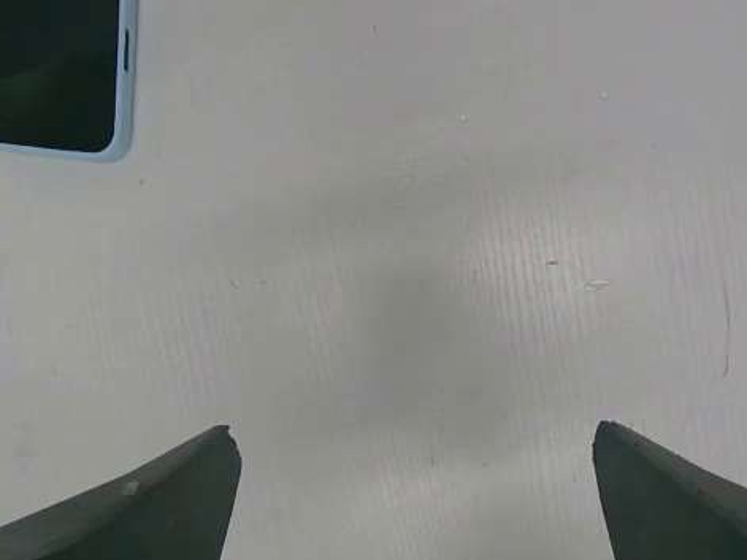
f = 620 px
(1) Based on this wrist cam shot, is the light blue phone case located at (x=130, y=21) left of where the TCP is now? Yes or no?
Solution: yes
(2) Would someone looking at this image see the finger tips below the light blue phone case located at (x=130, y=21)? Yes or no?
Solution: yes
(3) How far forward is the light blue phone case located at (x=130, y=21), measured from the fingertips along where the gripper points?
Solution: 234 mm
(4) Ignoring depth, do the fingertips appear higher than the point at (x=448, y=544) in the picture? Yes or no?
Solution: yes
